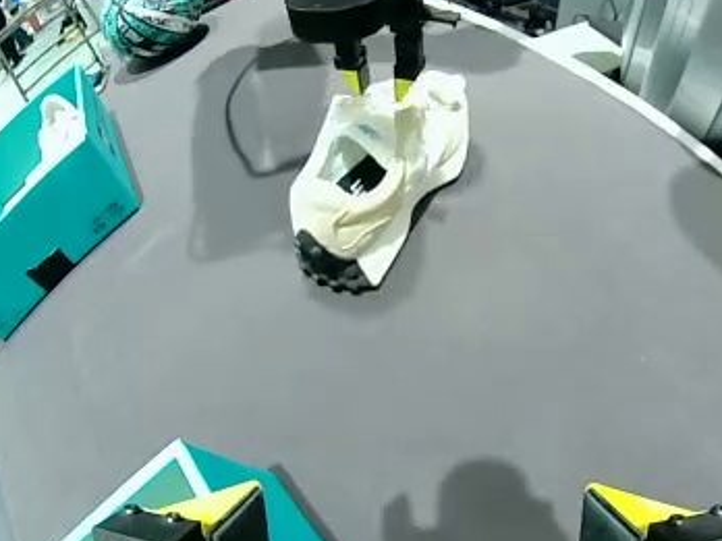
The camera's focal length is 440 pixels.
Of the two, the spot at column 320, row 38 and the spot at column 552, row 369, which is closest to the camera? The spot at column 320, row 38
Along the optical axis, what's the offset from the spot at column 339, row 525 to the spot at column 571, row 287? 2.8 inches
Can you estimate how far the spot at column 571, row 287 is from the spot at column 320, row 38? 11.8 inches
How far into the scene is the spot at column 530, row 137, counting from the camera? 19.1 inches
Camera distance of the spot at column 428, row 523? 11.4 inches
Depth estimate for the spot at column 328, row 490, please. 12.5 inches
